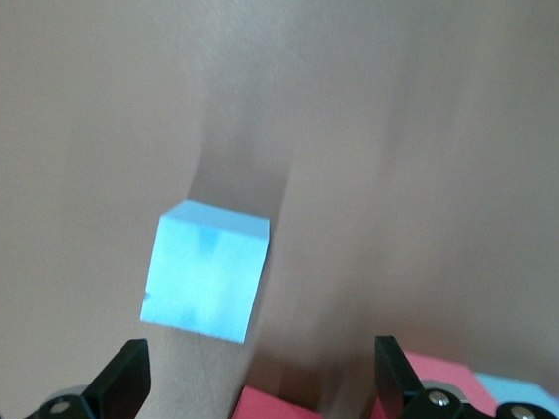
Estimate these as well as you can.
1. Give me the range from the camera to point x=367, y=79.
About 24.8 cm.
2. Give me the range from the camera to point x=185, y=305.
About 21.3 cm.
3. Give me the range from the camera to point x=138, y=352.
About 14.0 cm.
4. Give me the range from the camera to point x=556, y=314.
About 27.9 cm.
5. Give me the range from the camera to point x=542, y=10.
About 24.3 cm.
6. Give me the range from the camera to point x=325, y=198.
About 26.1 cm.
